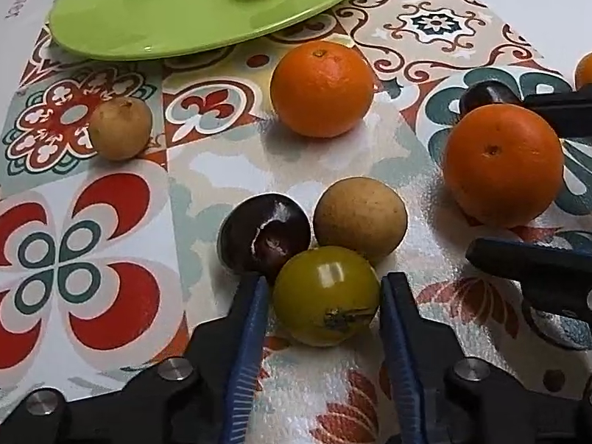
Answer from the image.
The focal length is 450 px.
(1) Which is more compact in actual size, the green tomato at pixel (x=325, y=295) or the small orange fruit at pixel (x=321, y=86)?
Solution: The green tomato.
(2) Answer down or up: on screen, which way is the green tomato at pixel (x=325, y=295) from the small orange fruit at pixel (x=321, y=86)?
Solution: Down.
